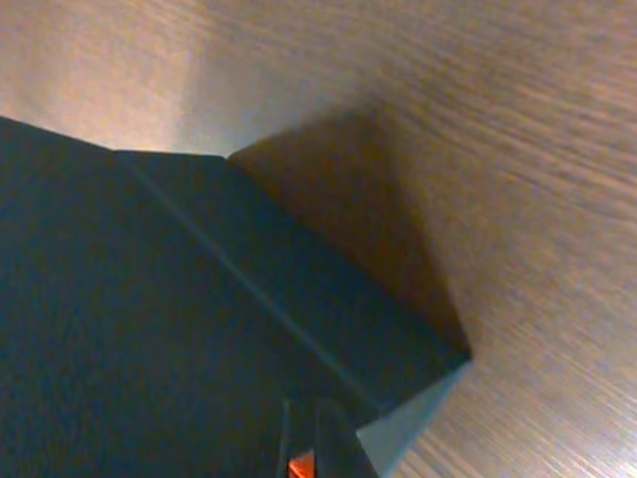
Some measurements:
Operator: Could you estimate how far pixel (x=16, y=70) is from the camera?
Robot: 0.545 meters.
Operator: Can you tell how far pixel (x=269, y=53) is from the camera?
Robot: 0.302 meters.
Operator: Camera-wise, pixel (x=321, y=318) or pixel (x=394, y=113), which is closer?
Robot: Pixel (x=321, y=318).
